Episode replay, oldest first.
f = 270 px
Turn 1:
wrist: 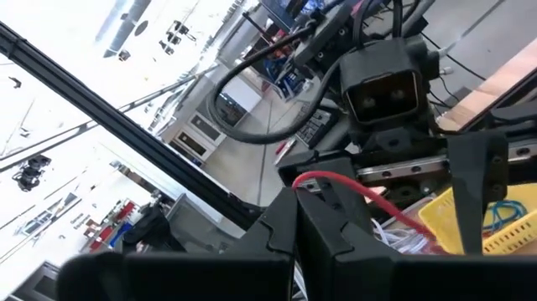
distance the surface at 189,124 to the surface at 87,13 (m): 2.33
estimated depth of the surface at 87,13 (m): 2.98
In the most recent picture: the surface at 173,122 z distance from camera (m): 4.90
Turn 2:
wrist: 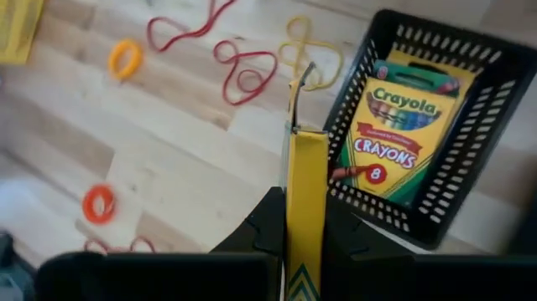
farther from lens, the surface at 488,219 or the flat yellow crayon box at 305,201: surface at 488,219
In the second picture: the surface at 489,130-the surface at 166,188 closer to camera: surface at 489,130
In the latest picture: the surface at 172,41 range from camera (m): 0.34
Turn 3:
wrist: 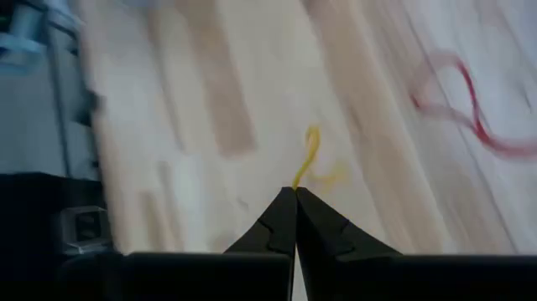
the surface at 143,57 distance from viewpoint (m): 0.35
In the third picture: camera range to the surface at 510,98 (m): 0.19
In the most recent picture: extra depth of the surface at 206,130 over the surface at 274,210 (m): 0.22
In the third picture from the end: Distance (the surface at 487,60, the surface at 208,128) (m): 4.14
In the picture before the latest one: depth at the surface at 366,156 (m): 0.24
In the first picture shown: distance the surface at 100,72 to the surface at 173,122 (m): 1.60
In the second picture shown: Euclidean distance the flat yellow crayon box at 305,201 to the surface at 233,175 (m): 0.24
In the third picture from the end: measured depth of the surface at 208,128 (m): 5.08
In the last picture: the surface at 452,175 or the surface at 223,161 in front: surface at 452,175
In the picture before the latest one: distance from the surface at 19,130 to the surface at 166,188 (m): 0.30
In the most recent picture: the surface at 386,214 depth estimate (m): 0.22
